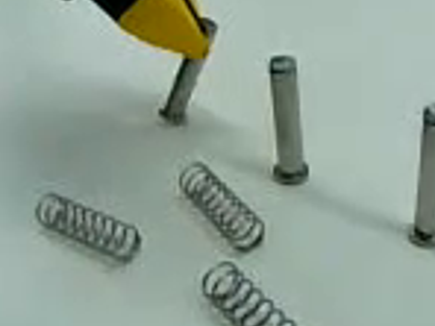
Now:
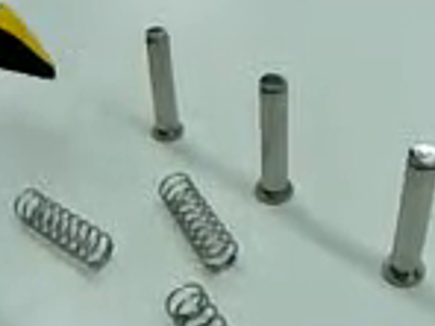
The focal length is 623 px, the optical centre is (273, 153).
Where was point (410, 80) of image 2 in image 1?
[406, 61]
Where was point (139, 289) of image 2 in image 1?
[169, 276]
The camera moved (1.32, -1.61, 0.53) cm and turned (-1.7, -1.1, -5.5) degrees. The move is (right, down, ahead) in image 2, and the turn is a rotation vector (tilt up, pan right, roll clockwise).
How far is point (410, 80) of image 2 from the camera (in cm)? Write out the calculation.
Match in image 1: (406, 61)
Lens distortion: small
Corrected for the turn = (406, 61) rotated by (1.7, 1.1, 5.5) degrees = (428, 55)
Disparity in y = 55 - 80 = -25 px
Pixels from centre = 55 - 153 = -98 px
Depth = (focal length * move down - pixels from centre * move ahead) / disparity = (623 * (-1.61) - (-98) * 0.53) / (-25) = (-1003.03 - (-51.94)) / (-25) = -951.09 / (-25) = 38.0 cm
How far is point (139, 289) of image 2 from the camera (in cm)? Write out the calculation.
Match in image 1: (169, 276)
Lens distortion: too large to triangulate
Depth by eye: about 23.9 cm
